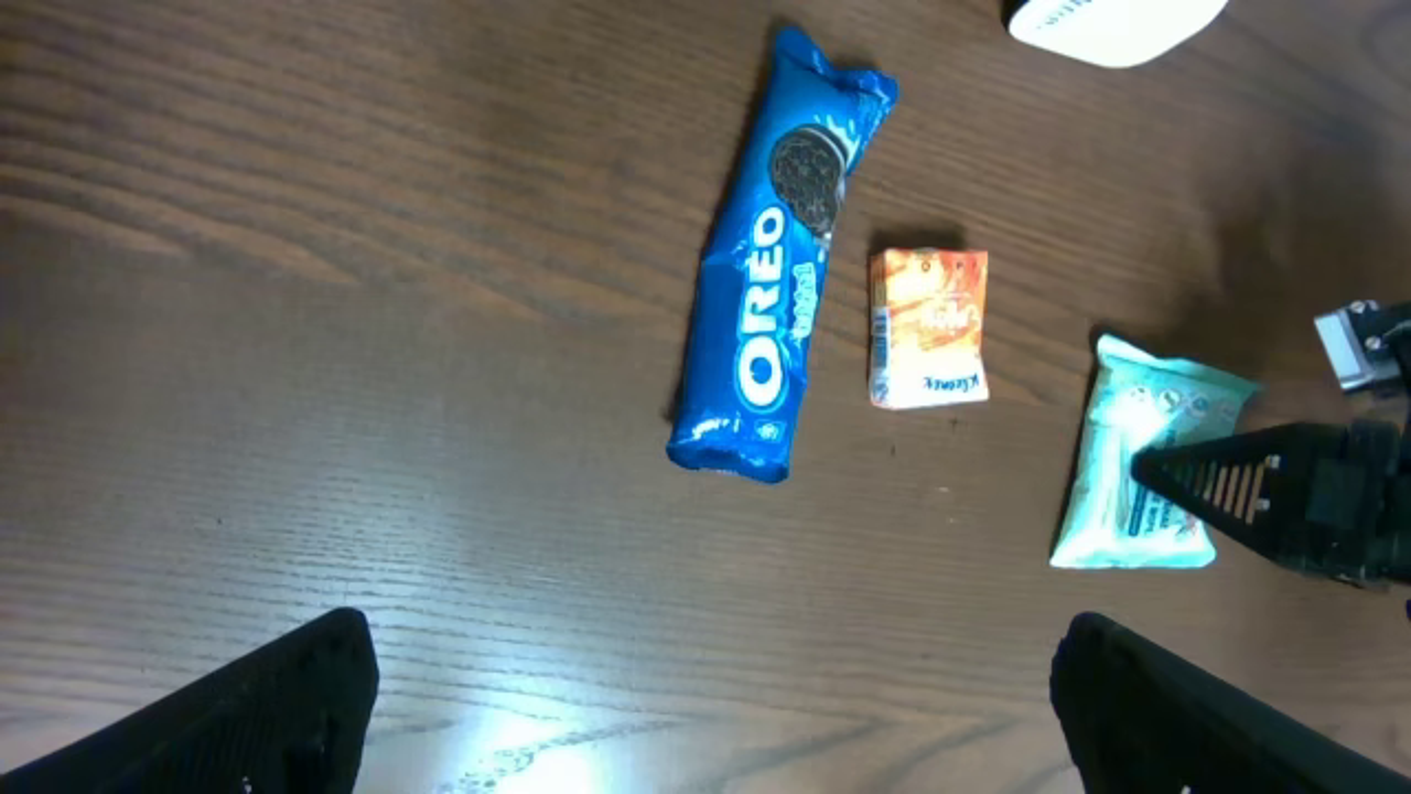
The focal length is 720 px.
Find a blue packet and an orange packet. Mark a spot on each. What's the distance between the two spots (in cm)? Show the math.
Blue packet: at (825, 109), depth: about 31.0 cm
Orange packet: at (929, 283), depth: about 33.1 cm
Offset in the image plane: about 8.9 cm
Depth offset = 33.1 - 31.0 = 2.1 cm
Total distance = sqrt(offset in the image plane^2 + depth offset^2) = sqrt(8.9^2 + 2.1^2) = 9.1 cm
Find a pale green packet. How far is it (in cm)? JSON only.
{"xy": [1162, 400], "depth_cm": 38.0}
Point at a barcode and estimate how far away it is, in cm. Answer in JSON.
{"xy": [878, 312], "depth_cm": 33.8}
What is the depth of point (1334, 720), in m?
0.480
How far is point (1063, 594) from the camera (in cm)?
40.6
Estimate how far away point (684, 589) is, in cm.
34.2
